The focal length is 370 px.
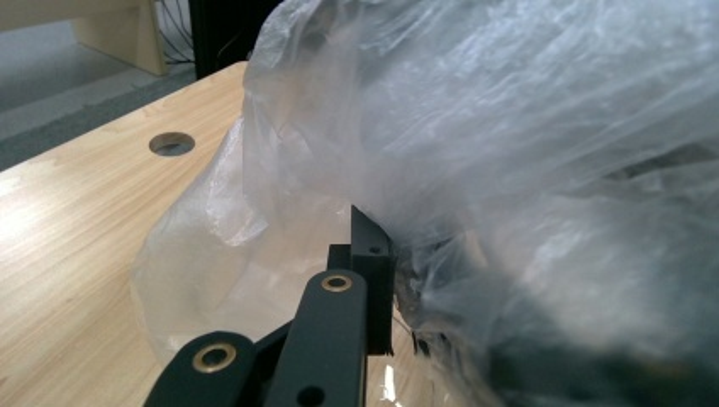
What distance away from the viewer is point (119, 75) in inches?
68.06

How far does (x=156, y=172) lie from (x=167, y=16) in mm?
1836

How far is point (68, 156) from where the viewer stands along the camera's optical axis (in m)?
0.383

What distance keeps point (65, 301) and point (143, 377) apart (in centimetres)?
9.1

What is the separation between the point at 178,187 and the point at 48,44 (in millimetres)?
2116

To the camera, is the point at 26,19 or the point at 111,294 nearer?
the point at 111,294

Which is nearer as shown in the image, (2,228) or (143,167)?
(2,228)

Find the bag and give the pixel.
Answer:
(509, 128)

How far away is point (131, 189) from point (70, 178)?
5.9 cm

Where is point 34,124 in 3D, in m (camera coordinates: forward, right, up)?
(1.370, -1.219, 0.297)

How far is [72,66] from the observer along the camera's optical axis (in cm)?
171.0

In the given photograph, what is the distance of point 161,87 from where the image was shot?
1.712 meters

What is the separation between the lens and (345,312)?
63 mm

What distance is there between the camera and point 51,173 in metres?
0.362

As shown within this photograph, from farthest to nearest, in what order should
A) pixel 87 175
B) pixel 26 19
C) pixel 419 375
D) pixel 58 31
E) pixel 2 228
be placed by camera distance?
1. pixel 58 31
2. pixel 26 19
3. pixel 87 175
4. pixel 2 228
5. pixel 419 375

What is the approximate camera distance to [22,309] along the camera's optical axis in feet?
0.865

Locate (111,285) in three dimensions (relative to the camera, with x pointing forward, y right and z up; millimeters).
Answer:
(288, -196, -65)

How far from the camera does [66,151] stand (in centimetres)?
38.8
